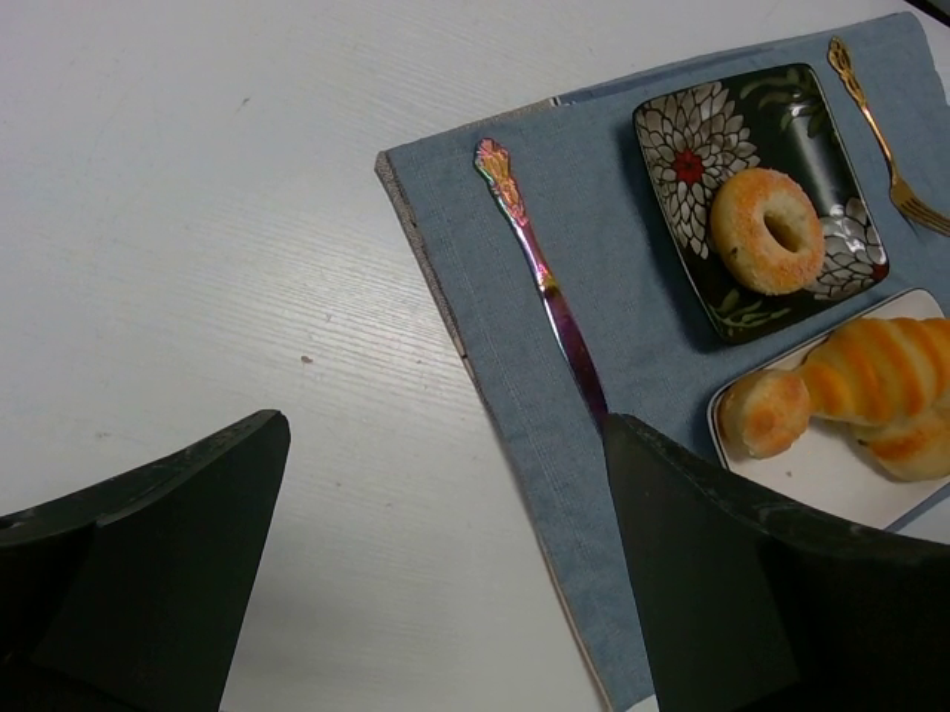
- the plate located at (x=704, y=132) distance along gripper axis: 34.4 cm
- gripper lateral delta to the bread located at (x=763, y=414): right by 20.2 cm
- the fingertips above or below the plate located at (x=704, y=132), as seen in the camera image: below
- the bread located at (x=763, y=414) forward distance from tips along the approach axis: 13.5 cm
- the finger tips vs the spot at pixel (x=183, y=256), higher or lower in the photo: lower
